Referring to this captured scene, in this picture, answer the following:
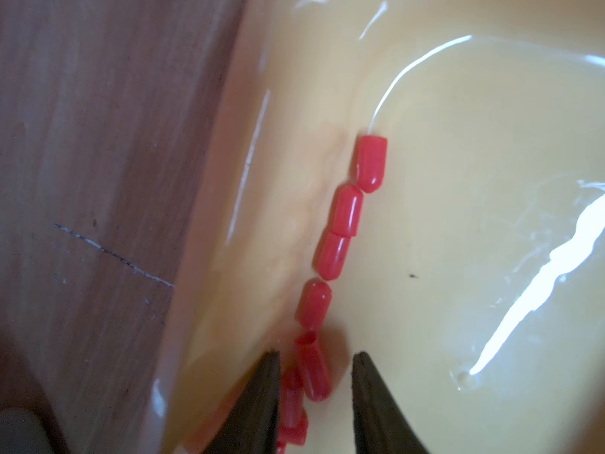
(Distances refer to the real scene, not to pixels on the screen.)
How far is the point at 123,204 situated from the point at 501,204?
16.0 centimetres

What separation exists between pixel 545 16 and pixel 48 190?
0.222m

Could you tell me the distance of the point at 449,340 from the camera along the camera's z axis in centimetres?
9.4

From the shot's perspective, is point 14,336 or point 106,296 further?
point 14,336

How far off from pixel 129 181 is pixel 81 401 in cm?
12.4

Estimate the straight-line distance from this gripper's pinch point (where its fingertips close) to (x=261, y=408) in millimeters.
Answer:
28

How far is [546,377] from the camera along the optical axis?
88 millimetres

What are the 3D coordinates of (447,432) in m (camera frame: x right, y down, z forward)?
(0.056, 0.075, 0.099)

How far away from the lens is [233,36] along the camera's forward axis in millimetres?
102

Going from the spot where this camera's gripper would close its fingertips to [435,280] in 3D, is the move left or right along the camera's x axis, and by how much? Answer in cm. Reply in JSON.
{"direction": "right", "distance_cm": 4.6}

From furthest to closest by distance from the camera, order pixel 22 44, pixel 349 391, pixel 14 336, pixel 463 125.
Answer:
pixel 14 336, pixel 22 44, pixel 349 391, pixel 463 125

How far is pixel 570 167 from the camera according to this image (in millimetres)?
78

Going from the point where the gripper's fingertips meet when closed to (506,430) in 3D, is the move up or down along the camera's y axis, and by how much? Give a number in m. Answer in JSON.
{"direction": "down", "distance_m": 0.023}

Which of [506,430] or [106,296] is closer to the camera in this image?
[506,430]

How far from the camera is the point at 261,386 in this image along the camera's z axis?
77 mm

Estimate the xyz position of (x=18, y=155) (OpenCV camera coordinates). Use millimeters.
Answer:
(-152, -36, 139)

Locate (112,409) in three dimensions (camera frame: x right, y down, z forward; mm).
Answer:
(-104, 93, 145)

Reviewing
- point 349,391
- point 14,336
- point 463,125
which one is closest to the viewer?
point 463,125

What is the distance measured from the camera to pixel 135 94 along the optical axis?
0.383 ft

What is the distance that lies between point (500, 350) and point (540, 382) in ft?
0.054

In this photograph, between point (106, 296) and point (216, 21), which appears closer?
point (216, 21)

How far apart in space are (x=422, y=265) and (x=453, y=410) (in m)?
0.054

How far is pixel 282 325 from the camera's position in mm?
110

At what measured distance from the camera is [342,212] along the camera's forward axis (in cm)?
9.6

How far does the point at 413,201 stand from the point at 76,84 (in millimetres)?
163

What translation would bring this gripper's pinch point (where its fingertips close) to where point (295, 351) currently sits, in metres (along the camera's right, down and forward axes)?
(-0.006, 0.000, 0.011)

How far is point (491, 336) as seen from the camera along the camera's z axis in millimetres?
91
